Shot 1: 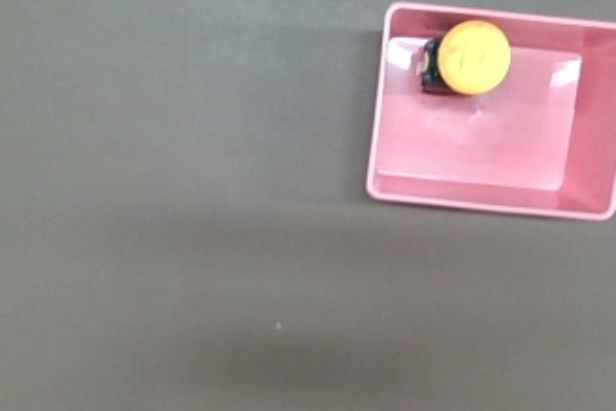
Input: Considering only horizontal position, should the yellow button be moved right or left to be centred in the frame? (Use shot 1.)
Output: left
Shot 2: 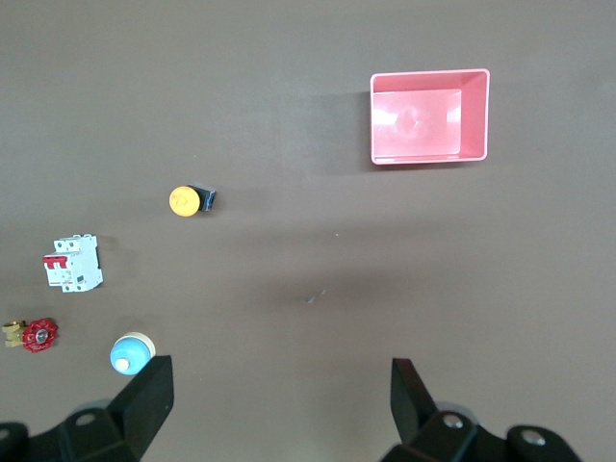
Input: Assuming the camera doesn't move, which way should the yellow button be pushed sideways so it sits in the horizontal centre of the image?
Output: right
